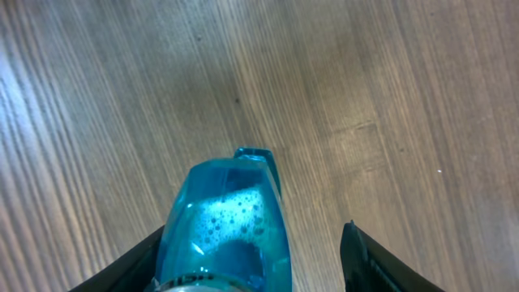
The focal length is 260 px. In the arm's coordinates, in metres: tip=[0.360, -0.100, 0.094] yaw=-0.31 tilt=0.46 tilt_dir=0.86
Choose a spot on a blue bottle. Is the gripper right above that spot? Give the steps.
Blue bottle: at (224, 252)
Going straight down, the gripper lands at: (231, 186)
Gap right in the picture ≈ -0.012 m
Gap up in the picture ≈ 0.006 m (measured parallel to the ground, though from here the point appears below the landing spot)
Picture right, in the arm's axes = (cos(yaw), sin(yaw)) = (cos(-0.31), sin(-0.31)) = (0.952, -0.305)
Picture up, in the arm's axes = (-sin(yaw), cos(yaw)) = (0.305, 0.952)
Move = gap right × picture right + gap up × picture up = -0.012 × (0.952, -0.305) + 0.006 × (0.305, 0.952) = (-0.010, 0.009) m
New position = tip + move = (0.360, -0.100) + (-0.010, 0.009) = (0.350, -0.091) m
Length of the move = √((-0.010)² + 0.009²) = 0.013 m
Lined up (within 0.02 m)? 0.013 < 0.02, so yes
